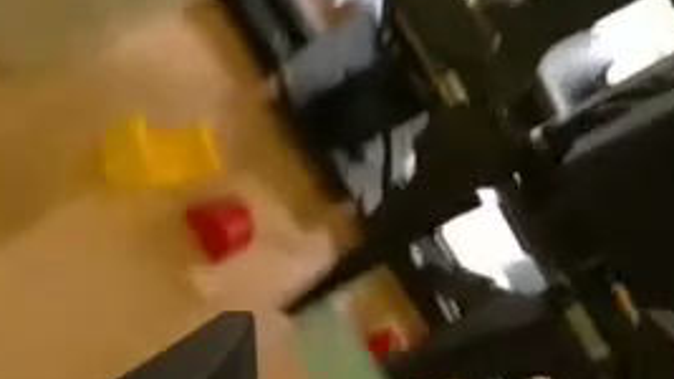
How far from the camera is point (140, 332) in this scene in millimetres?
436

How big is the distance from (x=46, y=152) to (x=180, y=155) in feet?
0.239

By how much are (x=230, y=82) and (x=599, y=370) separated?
0.389 meters

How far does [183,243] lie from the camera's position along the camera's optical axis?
0.487m

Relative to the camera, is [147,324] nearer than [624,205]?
No

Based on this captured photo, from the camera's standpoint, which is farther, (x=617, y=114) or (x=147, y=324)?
(x=147, y=324)

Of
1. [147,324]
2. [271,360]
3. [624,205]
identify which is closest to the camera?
[624,205]

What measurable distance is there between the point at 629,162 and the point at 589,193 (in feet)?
0.051

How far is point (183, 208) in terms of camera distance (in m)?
0.498

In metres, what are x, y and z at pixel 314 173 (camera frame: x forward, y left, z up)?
(0.635, 0.017, 0.012)

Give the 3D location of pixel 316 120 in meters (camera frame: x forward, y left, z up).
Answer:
(0.619, 0.015, 0.052)

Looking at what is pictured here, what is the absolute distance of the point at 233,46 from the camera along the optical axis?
0.609 meters

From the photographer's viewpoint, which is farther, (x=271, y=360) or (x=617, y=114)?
(x=271, y=360)

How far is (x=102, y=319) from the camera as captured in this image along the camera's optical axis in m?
0.419

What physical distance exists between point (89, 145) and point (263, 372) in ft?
0.566

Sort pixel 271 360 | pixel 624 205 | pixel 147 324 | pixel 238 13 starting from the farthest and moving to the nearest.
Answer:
pixel 238 13
pixel 271 360
pixel 147 324
pixel 624 205

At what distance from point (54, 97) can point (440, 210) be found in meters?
0.268

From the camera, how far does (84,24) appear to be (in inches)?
15.15

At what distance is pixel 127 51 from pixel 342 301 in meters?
0.230

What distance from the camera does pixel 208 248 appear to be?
499 mm

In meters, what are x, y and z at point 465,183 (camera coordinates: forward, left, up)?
(0.257, -0.041, 0.002)

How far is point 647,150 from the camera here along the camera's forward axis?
9.76 inches

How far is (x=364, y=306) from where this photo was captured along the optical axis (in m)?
0.613
